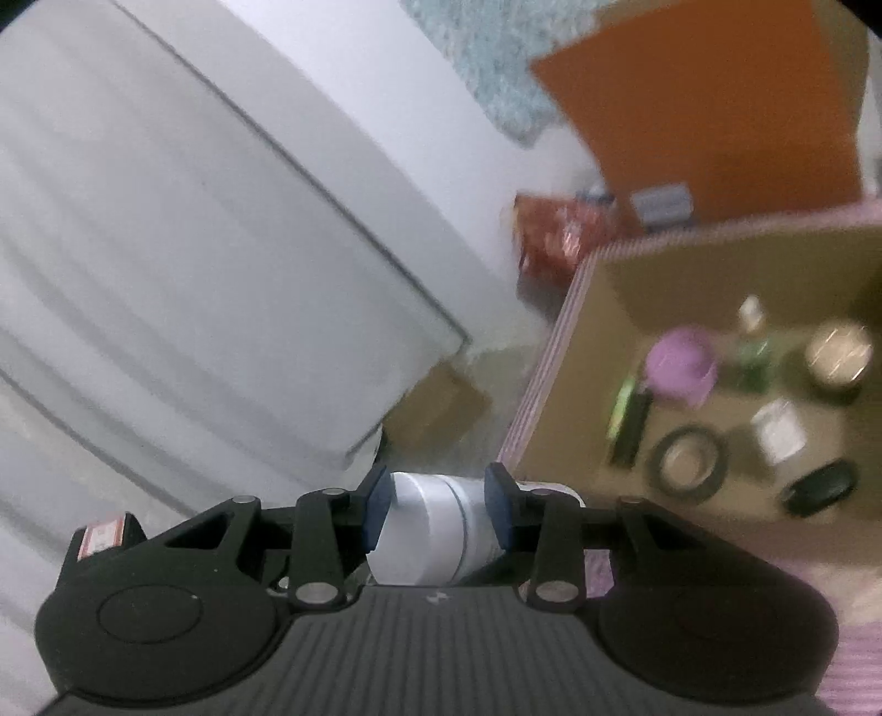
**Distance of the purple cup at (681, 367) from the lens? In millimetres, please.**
329 mm.

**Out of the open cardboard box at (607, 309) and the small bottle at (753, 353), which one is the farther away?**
The open cardboard box.

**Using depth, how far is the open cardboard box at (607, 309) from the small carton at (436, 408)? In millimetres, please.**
891 mm.

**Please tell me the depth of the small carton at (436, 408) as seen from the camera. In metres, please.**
1.205 m.

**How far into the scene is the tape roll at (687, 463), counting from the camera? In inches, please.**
11.1 in.

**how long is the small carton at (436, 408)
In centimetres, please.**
32.3 cm.

